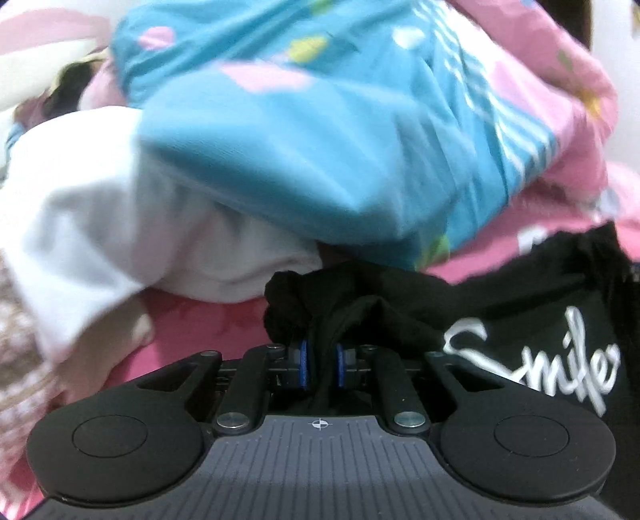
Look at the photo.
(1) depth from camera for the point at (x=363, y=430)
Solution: ~2.4 in.
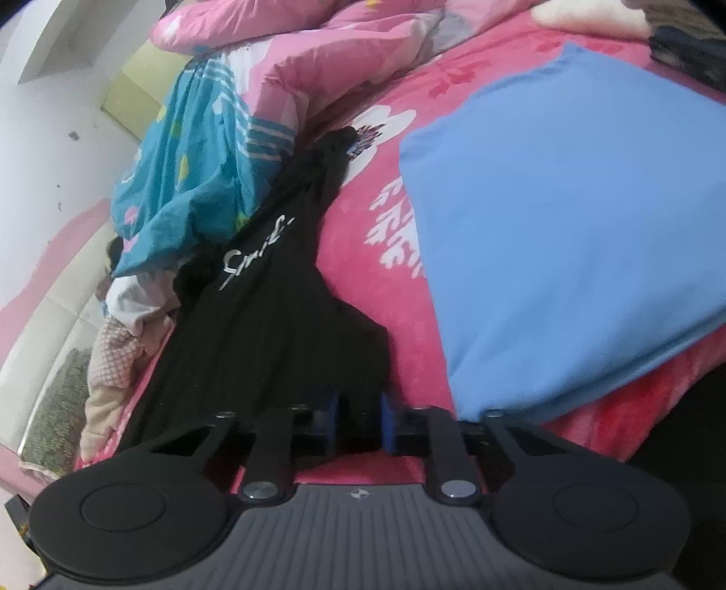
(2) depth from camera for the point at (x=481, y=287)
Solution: ~5.7 in.
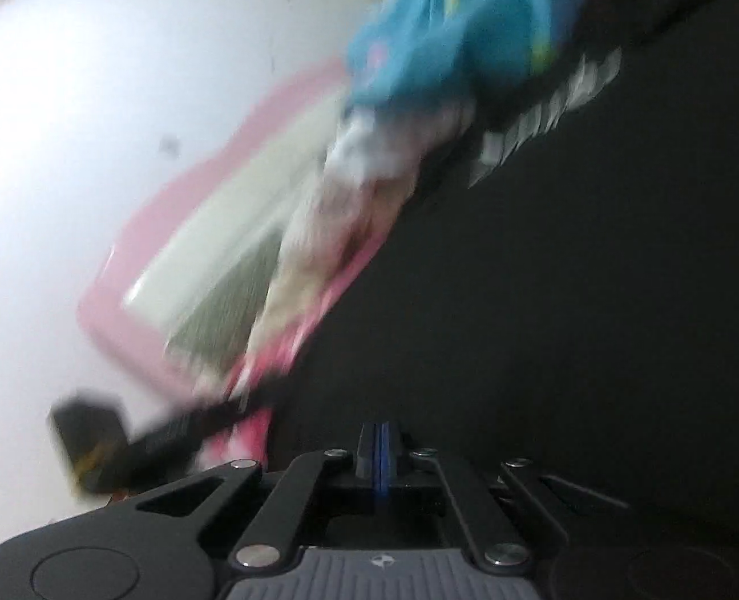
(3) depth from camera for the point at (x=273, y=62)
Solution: ~60.1 in.
